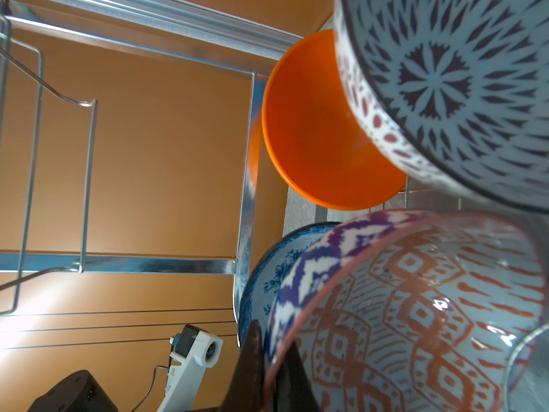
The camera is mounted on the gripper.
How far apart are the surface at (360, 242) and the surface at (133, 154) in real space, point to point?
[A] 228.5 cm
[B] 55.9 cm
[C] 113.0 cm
[B]
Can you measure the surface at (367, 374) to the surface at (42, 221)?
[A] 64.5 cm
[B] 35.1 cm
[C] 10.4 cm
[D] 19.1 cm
[A]
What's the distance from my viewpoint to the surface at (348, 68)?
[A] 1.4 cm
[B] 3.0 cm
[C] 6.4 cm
[C]
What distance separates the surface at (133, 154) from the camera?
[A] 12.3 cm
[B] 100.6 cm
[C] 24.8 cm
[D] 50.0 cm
[D]
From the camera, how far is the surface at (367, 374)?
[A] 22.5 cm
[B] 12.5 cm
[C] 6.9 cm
[B]
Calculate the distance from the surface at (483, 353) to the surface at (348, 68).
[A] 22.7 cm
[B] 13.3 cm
[B]
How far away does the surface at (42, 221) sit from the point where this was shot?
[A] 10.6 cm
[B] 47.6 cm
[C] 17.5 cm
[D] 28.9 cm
[B]
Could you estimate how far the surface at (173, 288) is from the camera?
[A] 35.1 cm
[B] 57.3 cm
[B]
